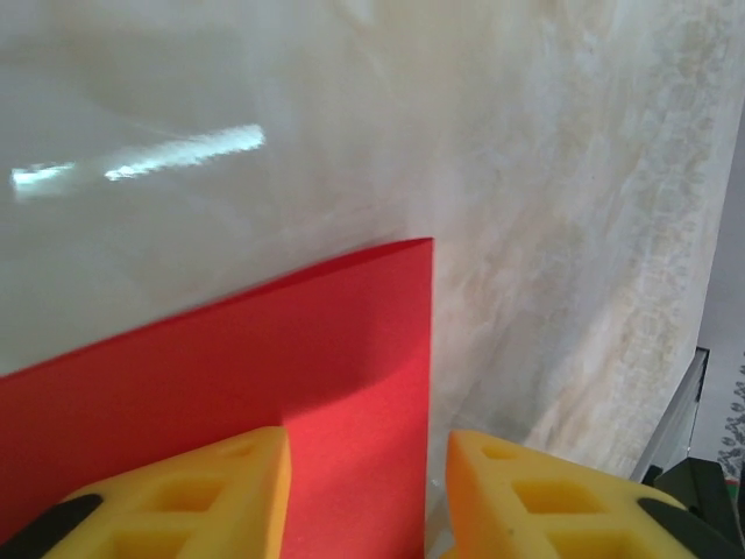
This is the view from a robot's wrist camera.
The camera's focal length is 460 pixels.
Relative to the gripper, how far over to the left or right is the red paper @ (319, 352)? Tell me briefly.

10 mm left, roughly.

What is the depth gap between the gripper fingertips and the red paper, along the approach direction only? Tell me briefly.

9 mm along the approach axis.

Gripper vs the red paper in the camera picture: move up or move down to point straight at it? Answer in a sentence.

The gripper should go up.

